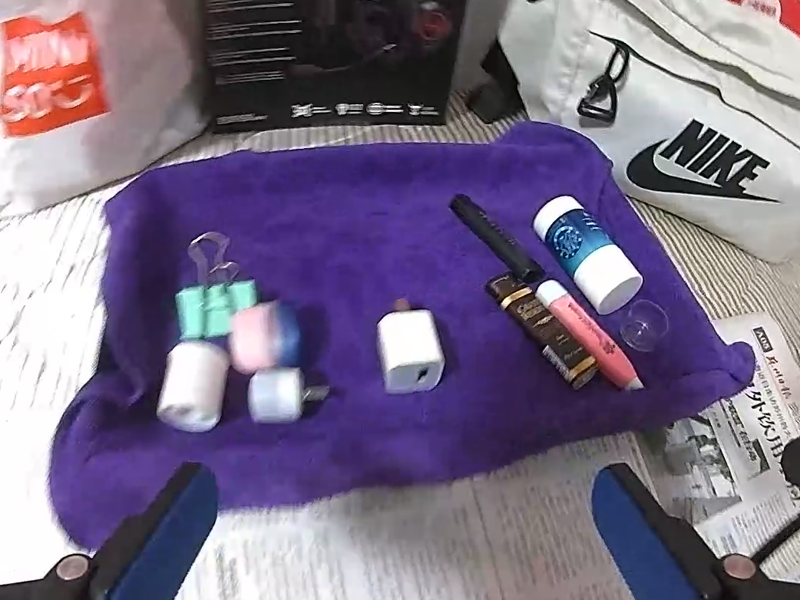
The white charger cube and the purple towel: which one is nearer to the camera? The white charger cube.
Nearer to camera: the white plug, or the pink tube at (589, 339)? The white plug.
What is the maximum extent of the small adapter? 3.7 centimeters.
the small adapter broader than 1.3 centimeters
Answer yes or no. Yes.
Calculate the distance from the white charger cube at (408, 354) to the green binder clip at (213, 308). 10.6 centimeters.
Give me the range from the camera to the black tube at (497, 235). 29.2 centimeters.
